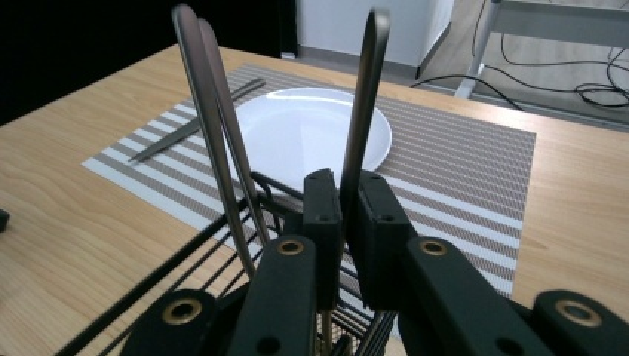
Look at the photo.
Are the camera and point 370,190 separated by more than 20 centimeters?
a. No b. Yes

a.

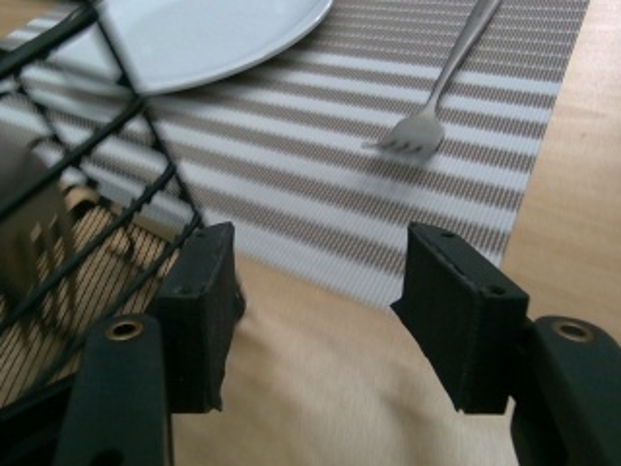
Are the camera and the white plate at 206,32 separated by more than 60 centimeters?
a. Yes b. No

b.

